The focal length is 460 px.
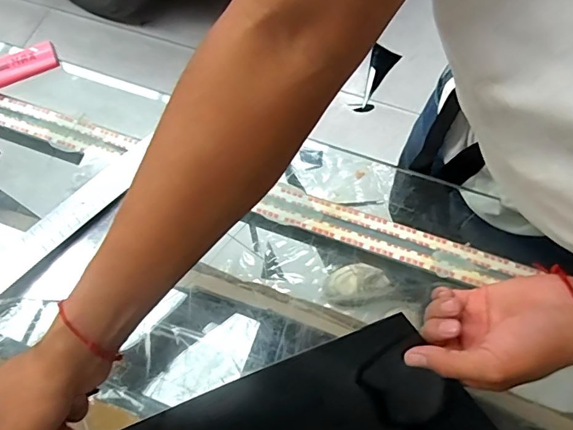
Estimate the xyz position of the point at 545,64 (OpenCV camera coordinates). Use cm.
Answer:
(14.1, -8.2, 25.5)

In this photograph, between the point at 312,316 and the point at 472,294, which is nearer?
the point at 472,294

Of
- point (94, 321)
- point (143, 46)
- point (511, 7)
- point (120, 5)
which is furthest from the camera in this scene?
point (143, 46)

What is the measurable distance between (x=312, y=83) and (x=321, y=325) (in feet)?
2.704

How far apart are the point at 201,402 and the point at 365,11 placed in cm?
31.9

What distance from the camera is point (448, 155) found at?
517 mm

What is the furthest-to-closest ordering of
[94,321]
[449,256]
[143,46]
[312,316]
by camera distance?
[143,46], [312,316], [449,256], [94,321]

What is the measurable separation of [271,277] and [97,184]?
89.3 cm

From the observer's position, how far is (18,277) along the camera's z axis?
0.425m

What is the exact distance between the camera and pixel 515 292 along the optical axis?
379mm

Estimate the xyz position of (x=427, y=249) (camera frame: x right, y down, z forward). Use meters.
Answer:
(0.139, 0.034, 0.457)

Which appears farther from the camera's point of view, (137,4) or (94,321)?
(137,4)

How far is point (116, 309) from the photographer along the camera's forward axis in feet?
1.024

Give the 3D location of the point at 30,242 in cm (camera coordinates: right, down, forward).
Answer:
(-25.0, 2.7, 44.3)

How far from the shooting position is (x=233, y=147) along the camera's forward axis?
286 millimetres

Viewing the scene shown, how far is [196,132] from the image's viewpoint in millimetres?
281

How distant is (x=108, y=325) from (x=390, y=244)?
0.273 meters

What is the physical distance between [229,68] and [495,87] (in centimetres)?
16.3

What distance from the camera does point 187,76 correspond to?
0.958 ft

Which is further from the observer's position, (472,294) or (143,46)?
(143,46)

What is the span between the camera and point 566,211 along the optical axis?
0.323m

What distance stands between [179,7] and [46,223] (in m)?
1.470

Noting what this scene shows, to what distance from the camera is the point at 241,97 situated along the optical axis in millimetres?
277
